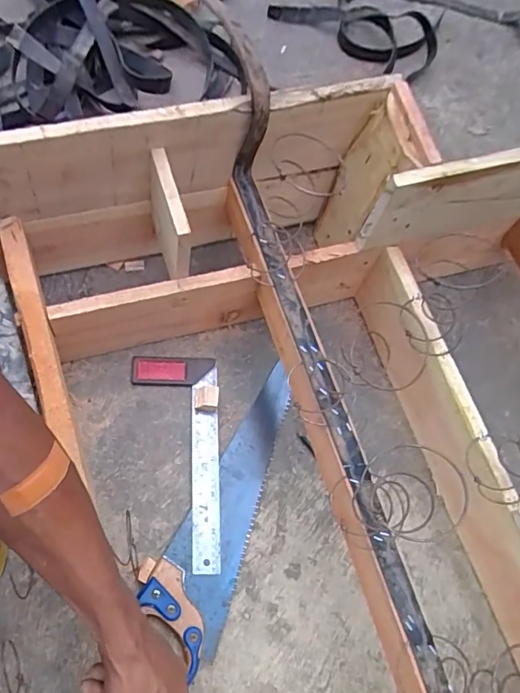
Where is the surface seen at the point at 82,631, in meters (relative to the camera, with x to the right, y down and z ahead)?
(-0.217, 0.350, 0.523)

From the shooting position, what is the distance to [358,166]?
0.73 metres

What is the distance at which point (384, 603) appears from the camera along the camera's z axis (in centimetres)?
49.4

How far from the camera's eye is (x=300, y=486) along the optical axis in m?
0.66

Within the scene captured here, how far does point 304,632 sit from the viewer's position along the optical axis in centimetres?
57.6

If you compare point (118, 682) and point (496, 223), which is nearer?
point (118, 682)

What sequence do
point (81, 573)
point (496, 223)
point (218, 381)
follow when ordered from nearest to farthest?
1. point (81, 573)
2. point (218, 381)
3. point (496, 223)

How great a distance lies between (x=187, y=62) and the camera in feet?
3.19

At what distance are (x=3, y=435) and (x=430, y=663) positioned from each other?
18.14 inches

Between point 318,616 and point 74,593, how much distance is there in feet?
1.25

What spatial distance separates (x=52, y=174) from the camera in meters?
0.57

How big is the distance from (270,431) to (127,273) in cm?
32.7

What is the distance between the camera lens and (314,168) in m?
0.77

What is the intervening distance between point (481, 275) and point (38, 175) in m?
0.72

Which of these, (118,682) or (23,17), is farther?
(23,17)

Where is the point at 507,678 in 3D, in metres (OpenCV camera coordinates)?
(0.302, 0.415, 0.586)

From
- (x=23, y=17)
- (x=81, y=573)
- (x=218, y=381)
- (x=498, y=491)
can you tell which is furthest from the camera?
(x=23, y=17)

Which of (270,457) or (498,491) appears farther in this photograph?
(270,457)

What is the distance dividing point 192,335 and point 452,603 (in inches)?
20.08

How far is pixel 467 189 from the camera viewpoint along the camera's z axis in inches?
26.78

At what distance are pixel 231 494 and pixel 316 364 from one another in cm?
21.0

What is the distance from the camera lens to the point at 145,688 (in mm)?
331

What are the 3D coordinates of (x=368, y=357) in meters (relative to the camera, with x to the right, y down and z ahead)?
(0.156, 0.031, 0.786)
